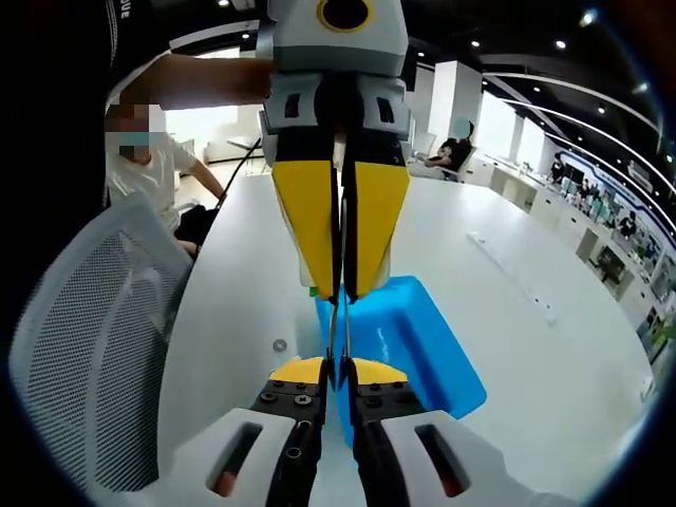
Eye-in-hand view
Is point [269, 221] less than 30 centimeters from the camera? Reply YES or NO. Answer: NO
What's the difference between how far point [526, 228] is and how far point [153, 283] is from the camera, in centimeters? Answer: 35.9 centimeters
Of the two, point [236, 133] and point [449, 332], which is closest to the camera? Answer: point [449, 332]
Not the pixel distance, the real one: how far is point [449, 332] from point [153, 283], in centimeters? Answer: 37.4 centimeters
